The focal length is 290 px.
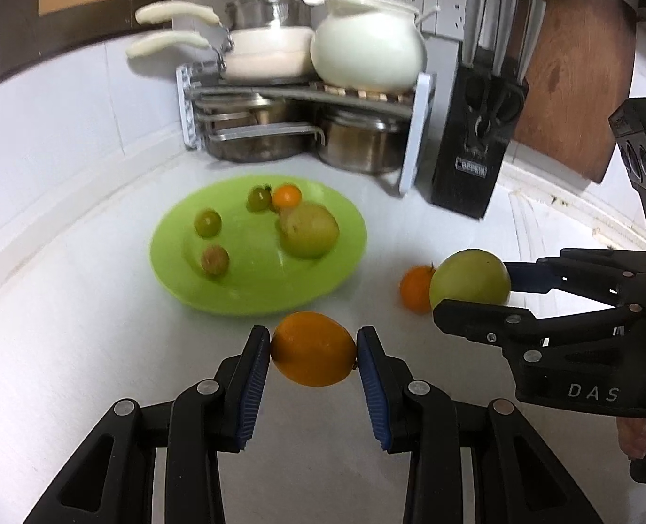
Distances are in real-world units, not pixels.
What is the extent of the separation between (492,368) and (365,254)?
16.4cm

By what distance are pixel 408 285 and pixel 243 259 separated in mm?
150

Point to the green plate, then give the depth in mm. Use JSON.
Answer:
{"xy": [241, 289], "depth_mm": 232}

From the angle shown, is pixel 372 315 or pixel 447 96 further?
pixel 447 96

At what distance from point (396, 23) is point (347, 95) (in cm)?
11.4

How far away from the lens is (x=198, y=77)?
0.39 meters

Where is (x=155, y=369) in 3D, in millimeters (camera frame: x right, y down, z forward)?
(-124, 81, 179)

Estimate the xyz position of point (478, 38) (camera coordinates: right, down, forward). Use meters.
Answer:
(0.165, -0.232, 0.200)

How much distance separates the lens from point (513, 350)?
3.65 inches

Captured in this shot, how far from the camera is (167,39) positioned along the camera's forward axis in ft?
0.93

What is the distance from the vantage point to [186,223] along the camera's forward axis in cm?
29.2

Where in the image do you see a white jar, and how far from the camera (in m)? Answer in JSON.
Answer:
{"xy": [368, 50], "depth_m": 0.261}

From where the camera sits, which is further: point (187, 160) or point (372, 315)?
point (187, 160)

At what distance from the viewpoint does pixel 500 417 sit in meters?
0.06

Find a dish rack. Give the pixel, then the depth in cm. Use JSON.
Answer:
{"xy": [297, 93], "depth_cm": 32.7}

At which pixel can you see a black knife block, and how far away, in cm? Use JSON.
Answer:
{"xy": [476, 139], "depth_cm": 29.5}

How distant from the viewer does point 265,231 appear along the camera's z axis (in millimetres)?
301

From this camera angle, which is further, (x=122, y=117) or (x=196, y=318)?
(x=122, y=117)

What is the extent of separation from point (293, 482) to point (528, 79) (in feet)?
1.89

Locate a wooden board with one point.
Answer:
(574, 64)

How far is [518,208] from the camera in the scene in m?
0.40

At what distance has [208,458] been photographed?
50 millimetres
